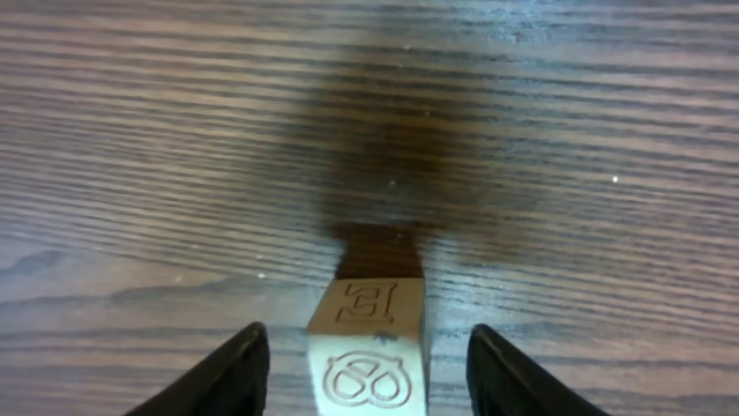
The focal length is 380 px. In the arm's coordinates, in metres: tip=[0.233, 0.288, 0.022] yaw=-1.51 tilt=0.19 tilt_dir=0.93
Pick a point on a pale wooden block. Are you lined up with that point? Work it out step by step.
Pale wooden block: pixel (372, 303)
Spot straight below the gripper: (365, 344)
Offset right in the image ≈ 0.000 m
Offset up in the image ≈ 0.006 m
Image right, in the arm's axes = (cos(yaw), sin(yaw)) = (cos(-1.51), sin(-1.51)) = (0.061, -0.998)
Image up, in the arm's axes = (-sin(yaw), cos(yaw)) = (0.998, 0.061)
Move = offset right × image right + offset up × image up = 0.000 × (0.061, -0.998) + 0.006 × (0.998, 0.061) = (0.006, 0.000) m
Goal = tip + move = (0.233, 0.288) + (0.006, 0.000) = (0.239, 0.288) m
Length of the move = √(0.006² + 0.000²) = 0.006 m
Lined up (within 0.02 m)? 0.006 < 0.02, so yes
